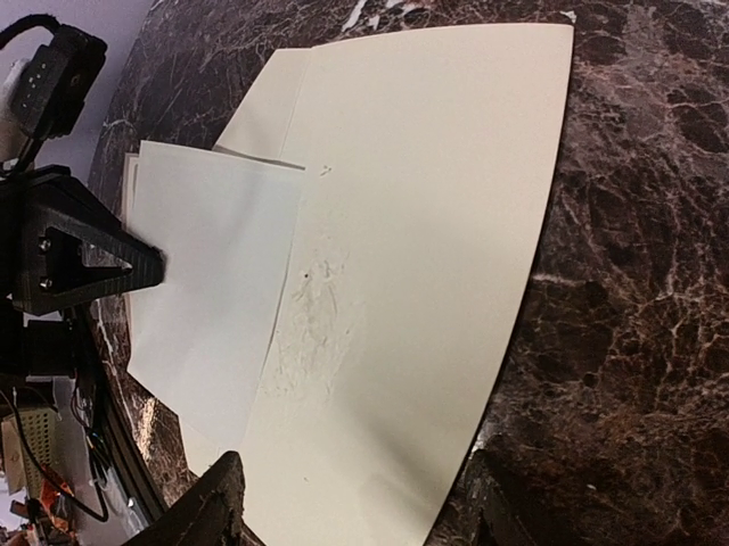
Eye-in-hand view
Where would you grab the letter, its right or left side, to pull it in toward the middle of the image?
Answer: right
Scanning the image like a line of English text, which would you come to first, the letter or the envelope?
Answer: the letter
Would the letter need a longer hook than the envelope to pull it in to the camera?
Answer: yes
